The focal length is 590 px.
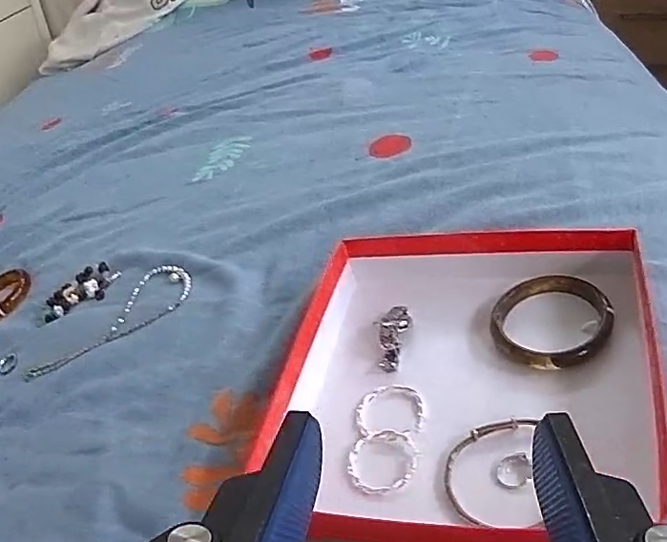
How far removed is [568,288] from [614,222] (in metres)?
0.09

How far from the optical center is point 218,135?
73.4cm

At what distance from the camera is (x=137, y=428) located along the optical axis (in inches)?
14.45

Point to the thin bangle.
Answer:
[490,475]

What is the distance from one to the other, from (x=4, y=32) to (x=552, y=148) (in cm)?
204.4

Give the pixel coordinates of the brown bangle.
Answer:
(552, 332)

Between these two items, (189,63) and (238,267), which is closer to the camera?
(238,267)

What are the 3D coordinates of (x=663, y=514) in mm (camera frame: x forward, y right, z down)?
(217, 144, 111)

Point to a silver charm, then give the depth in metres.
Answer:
(392, 337), 0.370 metres

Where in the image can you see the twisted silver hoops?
[385,437]

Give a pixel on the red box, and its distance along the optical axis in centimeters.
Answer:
(653, 370), 26.6 centimeters

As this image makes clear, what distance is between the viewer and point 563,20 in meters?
0.88

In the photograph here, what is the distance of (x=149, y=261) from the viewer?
523 millimetres

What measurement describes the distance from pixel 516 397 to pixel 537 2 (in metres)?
0.92

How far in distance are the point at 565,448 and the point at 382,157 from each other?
1.651 feet

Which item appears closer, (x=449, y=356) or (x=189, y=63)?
(x=449, y=356)

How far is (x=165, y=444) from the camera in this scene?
0.35m

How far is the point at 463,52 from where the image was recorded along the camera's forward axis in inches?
31.21

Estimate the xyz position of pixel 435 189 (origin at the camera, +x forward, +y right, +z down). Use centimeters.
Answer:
(49.8, 8.7, -7.0)

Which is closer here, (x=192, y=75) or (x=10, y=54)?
(x=192, y=75)

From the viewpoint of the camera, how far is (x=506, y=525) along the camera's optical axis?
0.852ft

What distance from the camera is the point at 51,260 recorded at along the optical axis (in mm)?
581
